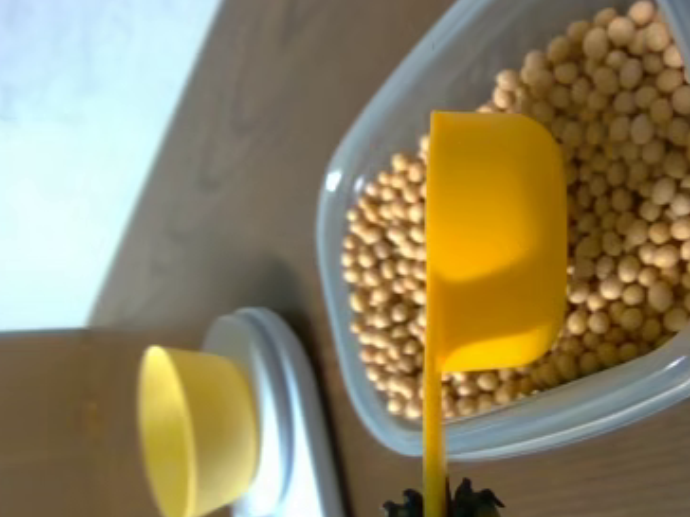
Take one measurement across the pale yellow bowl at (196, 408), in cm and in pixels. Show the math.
Real size ≈ 9.9 cm
Edges: (190, 353), (206, 513)
Size in the image = sqrt((206 - 190)^2 + (513 - 353)^2) = 161 px
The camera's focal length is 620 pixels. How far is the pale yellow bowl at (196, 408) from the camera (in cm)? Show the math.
Depth = focal length * real size / size in the image = 620 * 9.9 / 161 = 38.1 cm
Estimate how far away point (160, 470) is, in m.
0.439
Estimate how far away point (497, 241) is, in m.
0.127
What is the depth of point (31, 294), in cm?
93.6
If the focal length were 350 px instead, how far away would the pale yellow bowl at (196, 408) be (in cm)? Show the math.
Depth = focal length * real size / size in the image = 350 * 9.9 / 161 = 21.5 cm
